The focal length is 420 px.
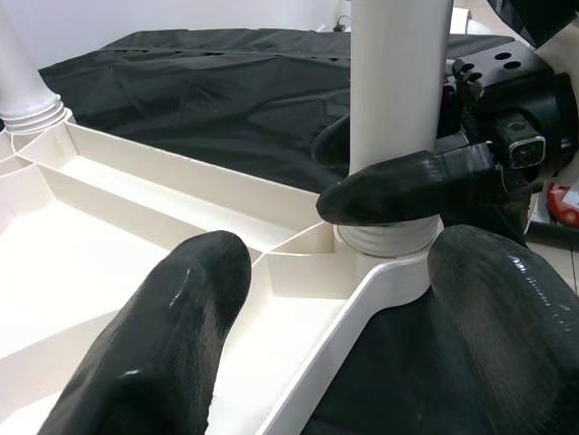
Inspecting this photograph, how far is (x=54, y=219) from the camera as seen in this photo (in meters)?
0.29

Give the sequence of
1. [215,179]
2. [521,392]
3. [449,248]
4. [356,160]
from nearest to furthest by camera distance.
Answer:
[521,392], [449,248], [356,160], [215,179]

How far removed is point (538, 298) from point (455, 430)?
9.4cm

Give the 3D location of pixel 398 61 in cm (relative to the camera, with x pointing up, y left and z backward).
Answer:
(5.4, -3.8, -14.4)

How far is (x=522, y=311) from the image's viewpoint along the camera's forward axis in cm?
6.3

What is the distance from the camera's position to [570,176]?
16.5cm

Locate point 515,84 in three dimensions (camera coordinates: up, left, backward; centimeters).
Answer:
(4.7, -8.0, -14.3)

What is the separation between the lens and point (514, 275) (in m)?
0.07

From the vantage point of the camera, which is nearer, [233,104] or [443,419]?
[443,419]

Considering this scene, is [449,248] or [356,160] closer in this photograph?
[449,248]

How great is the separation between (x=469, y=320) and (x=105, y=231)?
242 millimetres

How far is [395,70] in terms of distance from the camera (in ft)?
0.48

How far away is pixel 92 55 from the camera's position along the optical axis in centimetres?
60.8

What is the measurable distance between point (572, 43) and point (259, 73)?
304 millimetres

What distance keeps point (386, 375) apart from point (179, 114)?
32.0 centimetres

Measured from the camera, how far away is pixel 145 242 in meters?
0.25

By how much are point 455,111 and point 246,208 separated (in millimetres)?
129

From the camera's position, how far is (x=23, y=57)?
1.116ft

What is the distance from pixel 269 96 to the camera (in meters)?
0.37

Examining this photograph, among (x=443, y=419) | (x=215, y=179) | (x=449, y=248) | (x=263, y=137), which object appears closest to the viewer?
(x=449, y=248)

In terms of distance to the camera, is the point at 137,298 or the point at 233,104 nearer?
the point at 137,298

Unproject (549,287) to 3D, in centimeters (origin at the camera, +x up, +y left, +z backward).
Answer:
(-1.1, -4.2, -6.5)

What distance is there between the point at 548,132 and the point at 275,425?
0.14m
